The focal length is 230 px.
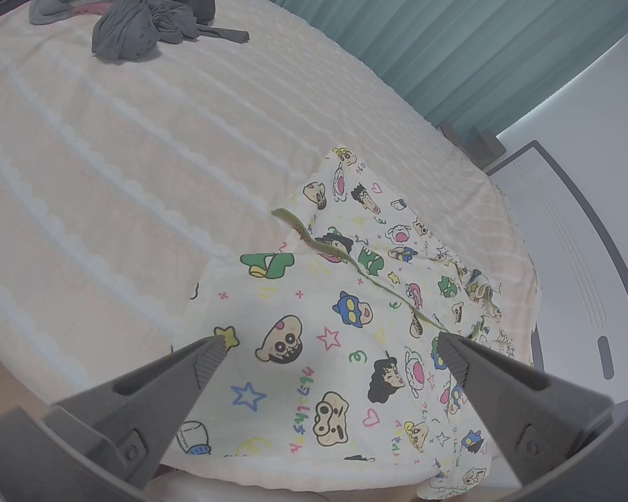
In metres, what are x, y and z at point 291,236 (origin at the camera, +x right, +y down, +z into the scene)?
(-0.026, -0.016, 0.254)

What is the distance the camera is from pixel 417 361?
0.884ft

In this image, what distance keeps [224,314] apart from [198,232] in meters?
0.082

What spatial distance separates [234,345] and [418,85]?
1.661 m

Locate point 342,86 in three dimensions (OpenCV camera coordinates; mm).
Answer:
(82, -506, 583)

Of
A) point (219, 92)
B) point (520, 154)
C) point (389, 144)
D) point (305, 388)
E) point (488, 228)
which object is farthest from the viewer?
point (520, 154)

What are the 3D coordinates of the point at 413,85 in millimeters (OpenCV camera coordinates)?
(635, -1065, 1145)

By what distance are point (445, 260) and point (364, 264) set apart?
0.766ft

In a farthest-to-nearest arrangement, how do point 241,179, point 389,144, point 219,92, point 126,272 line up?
point 389,144 > point 219,92 > point 241,179 > point 126,272

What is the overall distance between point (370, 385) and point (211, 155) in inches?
12.53

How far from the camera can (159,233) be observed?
7.27 inches

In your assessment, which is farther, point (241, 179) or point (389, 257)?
point (389, 257)

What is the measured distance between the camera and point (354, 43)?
101.0cm

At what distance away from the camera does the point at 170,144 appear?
221 millimetres

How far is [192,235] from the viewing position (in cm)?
20.2

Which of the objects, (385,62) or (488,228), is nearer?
(488,228)

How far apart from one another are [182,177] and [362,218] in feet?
0.823

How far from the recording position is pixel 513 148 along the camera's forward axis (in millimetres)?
1050

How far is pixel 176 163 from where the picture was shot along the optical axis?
0.716 feet

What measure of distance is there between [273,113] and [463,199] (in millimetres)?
680

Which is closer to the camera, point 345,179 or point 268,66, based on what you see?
point 345,179

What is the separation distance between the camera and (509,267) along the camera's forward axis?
21.05 inches

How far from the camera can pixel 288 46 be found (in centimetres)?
52.8
